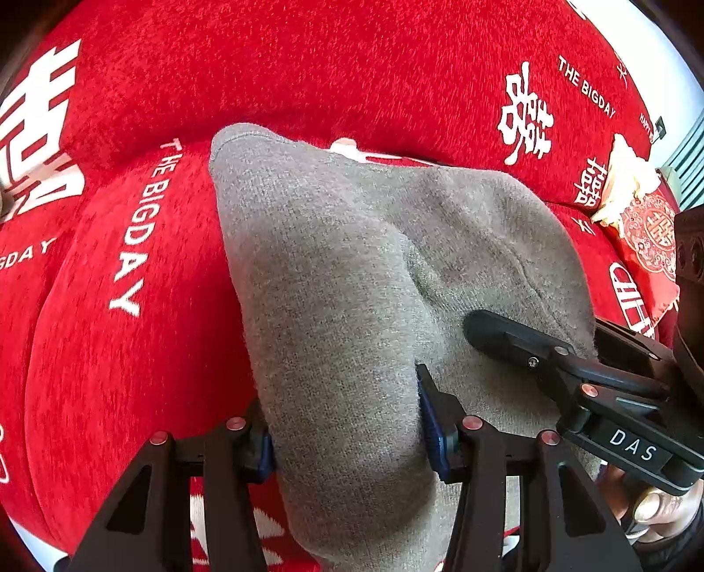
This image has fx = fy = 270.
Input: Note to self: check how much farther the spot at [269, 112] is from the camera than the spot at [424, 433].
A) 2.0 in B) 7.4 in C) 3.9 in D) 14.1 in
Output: B
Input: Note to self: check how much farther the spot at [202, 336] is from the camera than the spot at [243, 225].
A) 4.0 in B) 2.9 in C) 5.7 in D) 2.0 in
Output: B
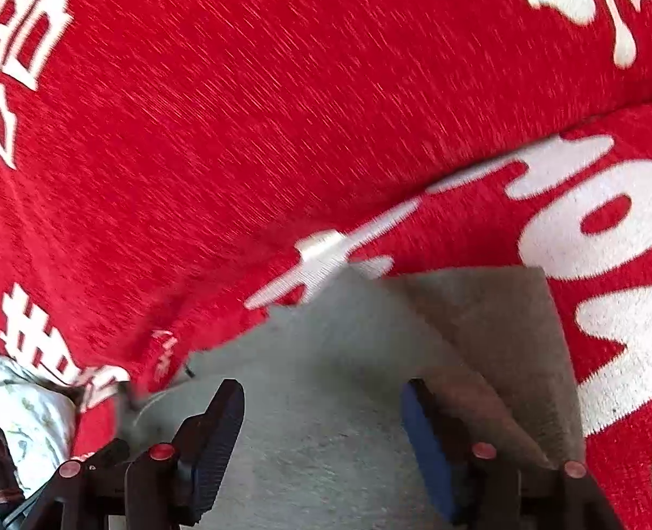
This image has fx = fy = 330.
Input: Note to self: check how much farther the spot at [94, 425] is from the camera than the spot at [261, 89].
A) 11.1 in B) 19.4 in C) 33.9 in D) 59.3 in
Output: A
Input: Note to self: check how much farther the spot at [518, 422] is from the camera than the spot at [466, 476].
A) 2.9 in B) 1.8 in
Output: B
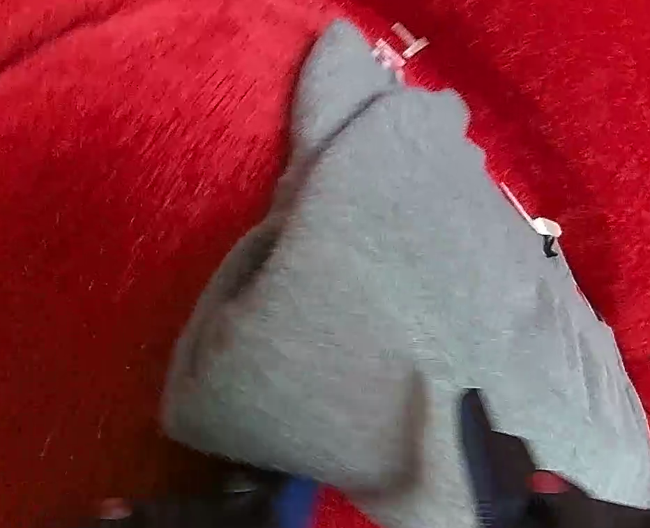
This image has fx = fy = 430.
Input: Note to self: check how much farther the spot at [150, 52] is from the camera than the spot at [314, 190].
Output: 1.0 in
